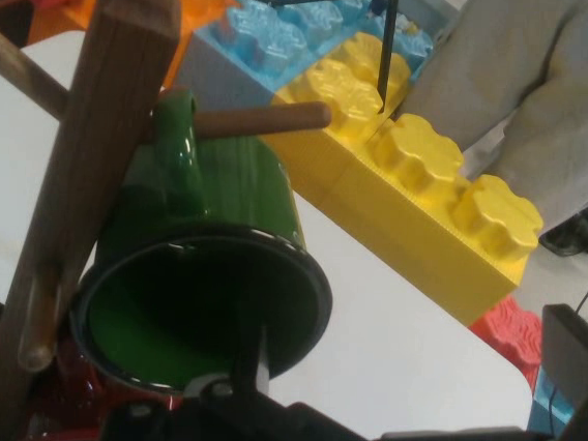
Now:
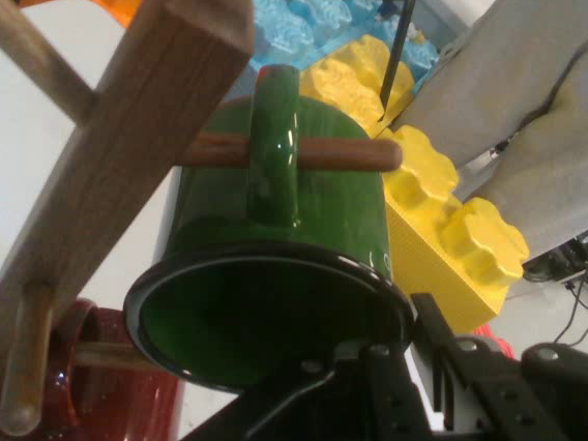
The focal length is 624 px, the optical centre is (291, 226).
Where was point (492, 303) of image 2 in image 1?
[511, 275]
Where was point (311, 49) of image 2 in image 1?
[306, 52]
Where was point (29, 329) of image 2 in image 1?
[41, 296]
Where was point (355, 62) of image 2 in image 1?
[350, 59]
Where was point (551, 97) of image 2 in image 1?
[544, 69]
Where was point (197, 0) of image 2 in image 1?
[129, 4]
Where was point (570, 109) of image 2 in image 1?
[564, 76]
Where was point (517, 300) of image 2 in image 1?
[549, 276]
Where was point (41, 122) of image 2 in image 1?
hidden
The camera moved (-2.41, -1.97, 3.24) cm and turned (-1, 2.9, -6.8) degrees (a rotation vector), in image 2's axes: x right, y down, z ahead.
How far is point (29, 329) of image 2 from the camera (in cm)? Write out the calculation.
Same point in image 1: (41, 296)
Lens distortion: small
With the camera's turn undone = (41, 296) rotated by (1, -2.9, 6.8) degrees = (-2, 254)
Disparity in y = 254 - 329 = -75 px
Pixels from centre = 254 - 226 = 28 px
Depth = (focal length × move down - pixels from centre × move ahead) / disparity = (624 × (-1.97) - 28 × 3.24) / (-75) = (-1229.28 - 90.72) / (-75) = -1320 / (-75) = 17.6 cm
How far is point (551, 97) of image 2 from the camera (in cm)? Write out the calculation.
Same point in image 1: (544, 69)
Lens distortion: small
With the camera's turn undone = (544, 69) rotated by (1, -2.9, 6.8) degrees = (526, 89)
Disparity in x = 526 - 551 = -25 px
Pixels from centre = 526 - 291 = 235 px
Depth = (focal length × move right - pixels from centre × move ahead) / disparity = (624 × (-2.41) - 235 × 3.24) / (-25) = (-1503.84 - 761.4) / (-25) = -2265.24 / (-25) = 90.6 cm
